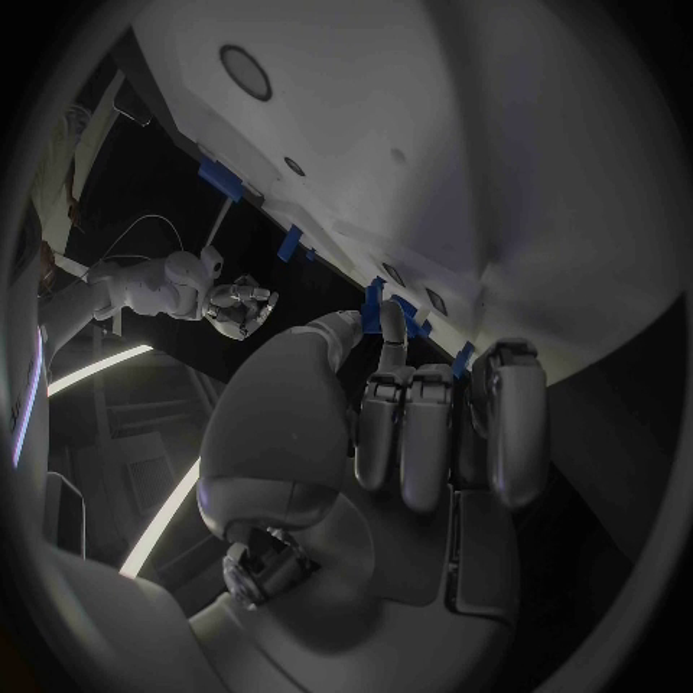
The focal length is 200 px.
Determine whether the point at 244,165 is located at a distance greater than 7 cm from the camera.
yes
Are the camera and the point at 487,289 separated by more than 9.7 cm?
no
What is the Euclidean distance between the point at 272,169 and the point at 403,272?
11.9 cm
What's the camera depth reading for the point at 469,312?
8.3 cm
